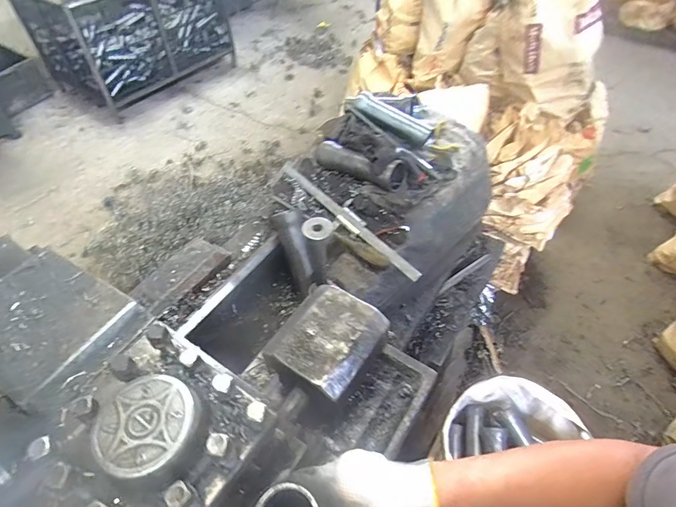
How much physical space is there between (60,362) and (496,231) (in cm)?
118.1

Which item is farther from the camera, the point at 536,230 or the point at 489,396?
the point at 536,230

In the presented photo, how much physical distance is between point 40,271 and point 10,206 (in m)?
1.867

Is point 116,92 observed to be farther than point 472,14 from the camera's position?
Yes

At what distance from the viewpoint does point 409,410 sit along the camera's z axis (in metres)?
0.556

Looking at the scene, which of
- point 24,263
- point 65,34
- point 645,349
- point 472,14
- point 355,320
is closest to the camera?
point 355,320

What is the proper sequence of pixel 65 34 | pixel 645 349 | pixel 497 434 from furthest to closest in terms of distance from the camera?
1. pixel 65 34
2. pixel 645 349
3. pixel 497 434

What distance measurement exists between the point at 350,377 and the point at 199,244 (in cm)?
40.4

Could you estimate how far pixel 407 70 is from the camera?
2.100 metres

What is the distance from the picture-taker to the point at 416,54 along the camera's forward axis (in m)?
2.024

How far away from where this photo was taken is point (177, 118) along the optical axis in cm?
247.6

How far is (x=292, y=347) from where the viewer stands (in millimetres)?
506

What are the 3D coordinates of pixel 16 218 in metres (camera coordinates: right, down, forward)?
(-1.613, -0.177, 2.006)

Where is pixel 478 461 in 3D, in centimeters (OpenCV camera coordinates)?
(13.4, 19.9, 38.3)

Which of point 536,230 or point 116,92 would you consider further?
point 116,92

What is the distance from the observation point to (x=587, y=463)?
36.6 cm

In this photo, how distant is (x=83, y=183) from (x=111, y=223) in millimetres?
413

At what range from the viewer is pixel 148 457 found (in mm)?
318

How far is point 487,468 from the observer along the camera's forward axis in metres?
0.374

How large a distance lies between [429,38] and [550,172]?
100.5cm

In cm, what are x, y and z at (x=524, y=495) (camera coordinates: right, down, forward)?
(16.4, 21.2, 35.2)

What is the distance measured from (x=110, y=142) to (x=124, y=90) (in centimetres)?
34.8

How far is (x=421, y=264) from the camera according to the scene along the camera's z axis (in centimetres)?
78.3
